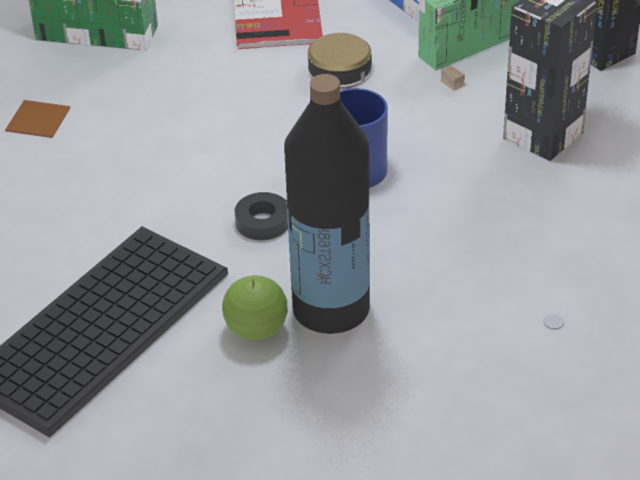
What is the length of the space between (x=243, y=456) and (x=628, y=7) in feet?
2.74

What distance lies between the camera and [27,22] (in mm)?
2230

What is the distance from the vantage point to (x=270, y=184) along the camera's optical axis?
1.95 metres

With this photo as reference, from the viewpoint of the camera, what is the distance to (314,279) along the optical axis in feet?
5.61

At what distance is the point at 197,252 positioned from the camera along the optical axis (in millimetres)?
1865

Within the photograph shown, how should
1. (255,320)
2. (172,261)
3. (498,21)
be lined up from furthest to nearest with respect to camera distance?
(498,21) → (172,261) → (255,320)

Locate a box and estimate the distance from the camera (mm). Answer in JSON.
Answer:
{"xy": [548, 73], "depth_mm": 1893}

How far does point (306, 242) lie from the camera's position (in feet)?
5.50

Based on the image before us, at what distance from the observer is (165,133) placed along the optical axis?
2.04 m

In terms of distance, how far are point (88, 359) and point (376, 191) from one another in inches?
17.01

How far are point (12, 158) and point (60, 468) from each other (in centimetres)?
52.1

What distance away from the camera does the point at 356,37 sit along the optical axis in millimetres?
2122

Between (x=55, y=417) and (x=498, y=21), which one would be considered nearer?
(x=55, y=417)

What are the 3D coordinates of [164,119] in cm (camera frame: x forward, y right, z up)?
(205.7, -20.1, 15.6)

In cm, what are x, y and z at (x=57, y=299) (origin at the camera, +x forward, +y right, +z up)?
(179.1, -29.6, -6.7)

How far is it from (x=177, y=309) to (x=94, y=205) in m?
0.23

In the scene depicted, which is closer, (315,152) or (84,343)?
(315,152)

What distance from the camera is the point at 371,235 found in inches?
73.99

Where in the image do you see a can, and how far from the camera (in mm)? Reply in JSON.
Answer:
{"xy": [340, 58], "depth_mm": 2087}
